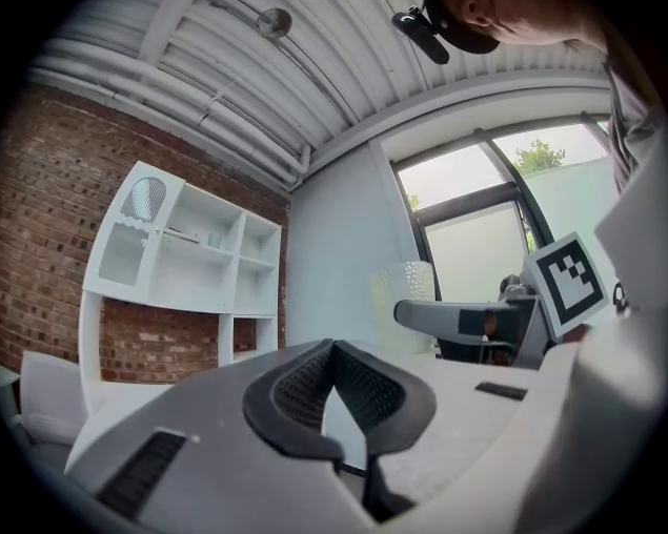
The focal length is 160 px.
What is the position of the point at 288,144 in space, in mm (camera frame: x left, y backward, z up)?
(471, -1377, 1277)

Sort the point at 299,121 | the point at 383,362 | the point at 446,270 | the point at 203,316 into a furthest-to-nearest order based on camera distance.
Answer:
1. the point at 299,121
2. the point at 446,270
3. the point at 203,316
4. the point at 383,362

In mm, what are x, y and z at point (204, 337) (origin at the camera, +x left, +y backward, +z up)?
(806, -782, -445)

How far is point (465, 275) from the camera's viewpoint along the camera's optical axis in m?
0.920

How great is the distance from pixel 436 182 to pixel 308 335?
1674 mm

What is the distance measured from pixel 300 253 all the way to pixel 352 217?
58.2 cm

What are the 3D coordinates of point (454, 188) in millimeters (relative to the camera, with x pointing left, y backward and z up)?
(-999, -1044, 648)

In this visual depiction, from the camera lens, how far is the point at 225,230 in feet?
3.227

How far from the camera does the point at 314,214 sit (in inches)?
56.79

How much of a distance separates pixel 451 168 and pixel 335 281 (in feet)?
4.662

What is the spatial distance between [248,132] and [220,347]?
1.478 metres

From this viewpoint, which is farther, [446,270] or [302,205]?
[302,205]

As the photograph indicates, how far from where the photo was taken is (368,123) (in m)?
1.145

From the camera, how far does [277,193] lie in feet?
5.270

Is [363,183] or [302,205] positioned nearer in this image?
[363,183]

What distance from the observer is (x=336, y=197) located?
132.5 centimetres

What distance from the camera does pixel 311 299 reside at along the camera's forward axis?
1225mm

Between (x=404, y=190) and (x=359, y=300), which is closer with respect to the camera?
(x=359, y=300)

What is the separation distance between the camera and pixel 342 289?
107.9 cm

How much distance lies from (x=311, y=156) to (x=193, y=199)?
128.1 cm

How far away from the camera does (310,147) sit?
1.488 metres

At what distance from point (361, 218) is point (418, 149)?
100.4cm

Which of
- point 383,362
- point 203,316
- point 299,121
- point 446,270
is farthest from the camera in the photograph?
point 299,121
